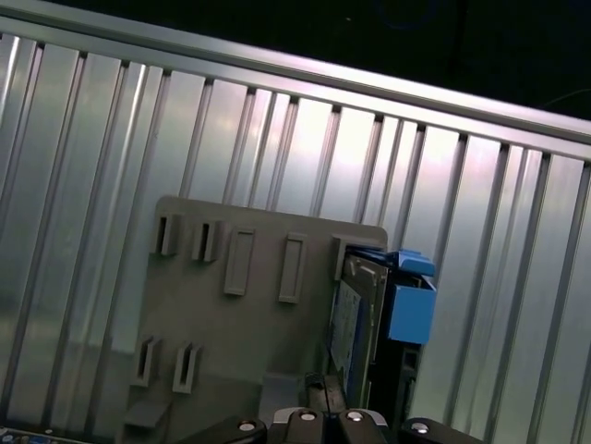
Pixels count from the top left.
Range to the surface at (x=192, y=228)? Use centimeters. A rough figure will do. Roughly 32cm.
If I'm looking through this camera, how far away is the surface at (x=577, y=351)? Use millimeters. Roughly 333mm.
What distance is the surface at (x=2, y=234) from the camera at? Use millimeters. Roughly 326mm.
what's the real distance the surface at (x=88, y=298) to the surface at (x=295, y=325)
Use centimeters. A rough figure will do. Roughly 19cm.
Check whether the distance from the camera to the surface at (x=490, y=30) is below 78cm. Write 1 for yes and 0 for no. 0
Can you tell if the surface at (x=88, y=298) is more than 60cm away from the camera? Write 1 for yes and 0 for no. 0
